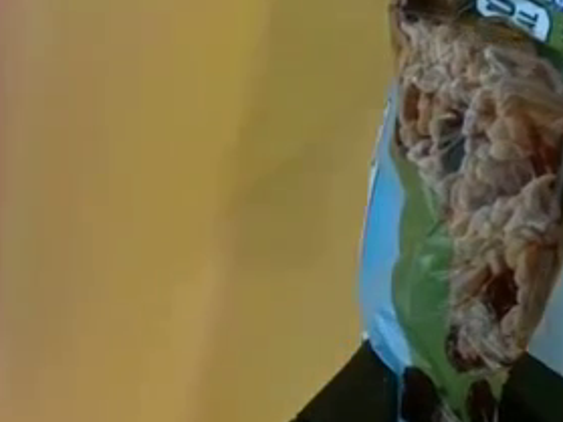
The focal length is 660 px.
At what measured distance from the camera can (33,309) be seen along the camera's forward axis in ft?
0.550

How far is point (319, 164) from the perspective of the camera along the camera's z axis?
0.143m

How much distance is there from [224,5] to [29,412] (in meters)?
0.113

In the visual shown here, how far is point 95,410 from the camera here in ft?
0.553

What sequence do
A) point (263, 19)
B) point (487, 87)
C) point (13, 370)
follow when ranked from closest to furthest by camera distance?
point (487, 87) < point (263, 19) < point (13, 370)

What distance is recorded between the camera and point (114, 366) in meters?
0.165

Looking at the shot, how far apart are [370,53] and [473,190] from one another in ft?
0.202

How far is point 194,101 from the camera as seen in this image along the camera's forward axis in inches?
5.83

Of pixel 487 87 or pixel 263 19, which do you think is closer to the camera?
pixel 487 87

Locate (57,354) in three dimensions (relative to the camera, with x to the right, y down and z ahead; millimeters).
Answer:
(-55, 36, 168)

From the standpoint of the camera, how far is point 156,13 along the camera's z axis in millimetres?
147

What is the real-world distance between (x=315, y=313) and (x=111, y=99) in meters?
0.066

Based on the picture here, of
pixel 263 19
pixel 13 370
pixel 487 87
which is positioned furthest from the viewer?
pixel 13 370

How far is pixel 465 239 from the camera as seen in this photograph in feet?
0.270

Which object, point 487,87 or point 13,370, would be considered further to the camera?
point 13,370

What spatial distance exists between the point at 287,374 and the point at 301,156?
5.2 cm

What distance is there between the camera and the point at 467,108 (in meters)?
0.084

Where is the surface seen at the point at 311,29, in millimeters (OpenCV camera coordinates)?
(7, -38, 139)

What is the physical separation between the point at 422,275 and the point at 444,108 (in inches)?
0.87

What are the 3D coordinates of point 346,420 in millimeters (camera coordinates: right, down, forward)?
(7, 24, 72)

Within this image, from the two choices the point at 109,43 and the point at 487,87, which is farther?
the point at 109,43

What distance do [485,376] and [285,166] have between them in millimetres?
75

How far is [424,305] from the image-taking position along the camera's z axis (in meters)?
0.083
